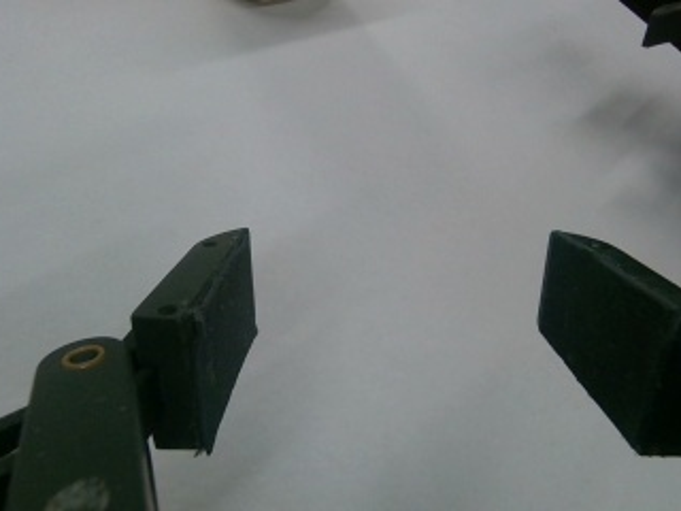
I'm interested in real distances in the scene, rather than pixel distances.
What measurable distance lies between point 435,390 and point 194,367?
0.127 metres

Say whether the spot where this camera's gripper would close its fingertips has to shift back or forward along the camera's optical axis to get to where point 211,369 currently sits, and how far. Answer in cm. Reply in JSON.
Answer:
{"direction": "back", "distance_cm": 3.4}

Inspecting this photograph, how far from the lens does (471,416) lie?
178mm

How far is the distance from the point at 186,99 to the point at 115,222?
7.1 centimetres

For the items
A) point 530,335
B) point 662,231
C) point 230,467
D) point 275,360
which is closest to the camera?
point 230,467

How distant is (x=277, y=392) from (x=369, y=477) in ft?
0.136

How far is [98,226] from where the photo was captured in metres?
0.164

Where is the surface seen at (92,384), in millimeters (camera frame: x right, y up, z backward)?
(-34, -18, -63)

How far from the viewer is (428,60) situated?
29.2 cm

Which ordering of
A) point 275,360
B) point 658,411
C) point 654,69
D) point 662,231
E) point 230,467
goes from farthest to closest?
point 654,69 > point 662,231 > point 275,360 > point 230,467 > point 658,411

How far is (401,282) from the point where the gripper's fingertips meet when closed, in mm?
88

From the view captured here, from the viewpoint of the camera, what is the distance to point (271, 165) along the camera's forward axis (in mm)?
205

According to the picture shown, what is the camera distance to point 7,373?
0.132 meters

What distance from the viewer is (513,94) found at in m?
0.309

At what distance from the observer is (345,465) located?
0.153 m

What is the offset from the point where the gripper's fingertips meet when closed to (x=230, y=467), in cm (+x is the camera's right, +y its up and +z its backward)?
(-4.6, -6.2, -2.9)

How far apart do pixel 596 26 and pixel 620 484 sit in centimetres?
40.0

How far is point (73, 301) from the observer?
148 millimetres

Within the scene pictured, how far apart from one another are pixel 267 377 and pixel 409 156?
13.9 cm

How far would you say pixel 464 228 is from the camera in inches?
9.00

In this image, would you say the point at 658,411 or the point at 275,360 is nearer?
the point at 658,411

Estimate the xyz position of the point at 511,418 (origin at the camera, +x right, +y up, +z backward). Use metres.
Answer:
(0.069, -0.066, -0.185)

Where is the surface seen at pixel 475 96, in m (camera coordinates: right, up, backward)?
(0.086, 0.101, -0.291)

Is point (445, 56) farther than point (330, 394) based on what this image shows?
Yes

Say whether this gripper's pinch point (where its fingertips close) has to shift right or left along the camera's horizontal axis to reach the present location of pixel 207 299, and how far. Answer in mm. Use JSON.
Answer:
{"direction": "left", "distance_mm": 34}

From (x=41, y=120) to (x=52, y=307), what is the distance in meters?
0.078
